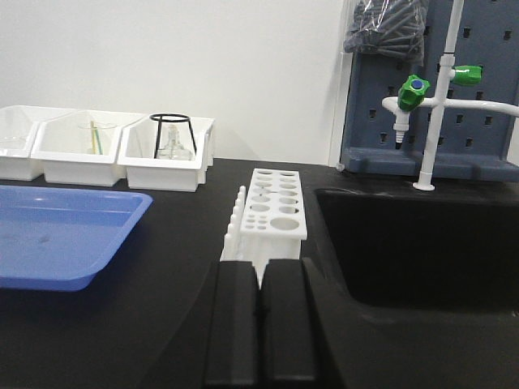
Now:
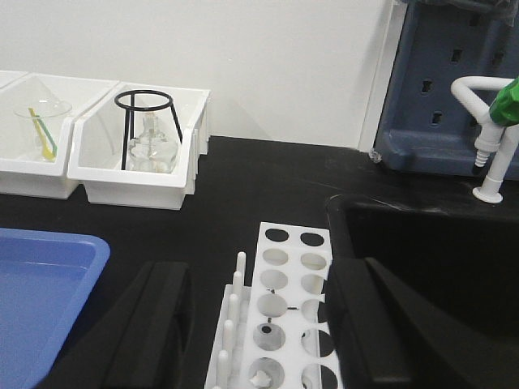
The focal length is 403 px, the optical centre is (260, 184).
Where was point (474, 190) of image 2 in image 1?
[414, 184]
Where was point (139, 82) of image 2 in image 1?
hidden
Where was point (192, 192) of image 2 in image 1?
[203, 182]
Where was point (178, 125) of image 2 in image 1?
[192, 135]
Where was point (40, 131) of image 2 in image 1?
[94, 141]
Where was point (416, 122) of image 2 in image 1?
[369, 141]
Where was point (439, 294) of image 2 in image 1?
[396, 266]
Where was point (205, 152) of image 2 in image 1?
[211, 164]
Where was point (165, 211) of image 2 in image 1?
[185, 192]
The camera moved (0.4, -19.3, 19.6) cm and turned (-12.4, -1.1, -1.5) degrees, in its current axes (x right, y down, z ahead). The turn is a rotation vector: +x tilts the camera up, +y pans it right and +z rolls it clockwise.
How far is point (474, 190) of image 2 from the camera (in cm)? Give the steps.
Match in image 1: (414, 184)
Lens distortion: small
With the camera's turn undone = (414, 184) rotated by (12.4, 1.1, 1.5) degrees = (428, 99)
Parallax in y = 99 - 190 = -91 px
Pixels from centre = 99 - 184 = -85 px
Depth = (focal length * move down - pixels from centre * move ahead) / parallax = (403 * (-19.3) - (-85) * 19.6) / (-91) = (-7777.9 - (-1666)) / (-91) = -6111.9 / (-91) = 67.2 cm
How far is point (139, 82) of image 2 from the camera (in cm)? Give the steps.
Match in image 1: hidden, so can't triangulate
Estimated depth ≈ 75.5 cm
